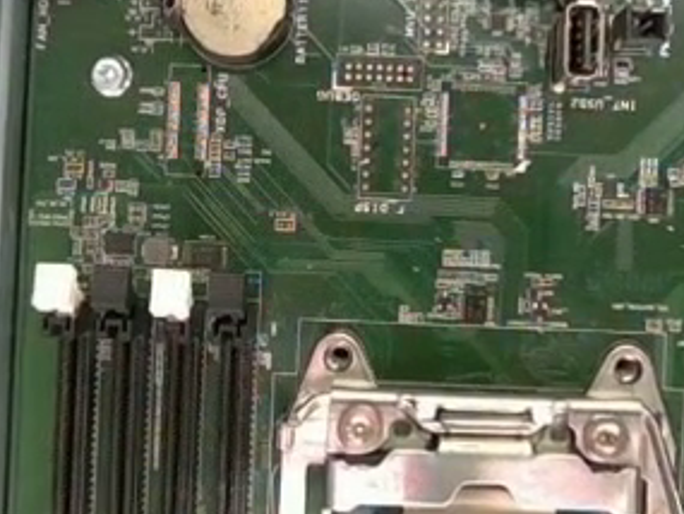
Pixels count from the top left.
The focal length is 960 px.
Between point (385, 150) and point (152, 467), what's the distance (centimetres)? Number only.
7.5
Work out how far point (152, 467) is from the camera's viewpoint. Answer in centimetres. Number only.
18.5
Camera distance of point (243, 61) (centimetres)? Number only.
18.0
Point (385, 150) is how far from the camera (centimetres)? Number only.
18.4
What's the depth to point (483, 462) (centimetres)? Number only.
17.8
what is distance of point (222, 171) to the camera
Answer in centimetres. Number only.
18.5
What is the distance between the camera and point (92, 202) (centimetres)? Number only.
18.7
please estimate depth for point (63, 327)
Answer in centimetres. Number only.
17.4
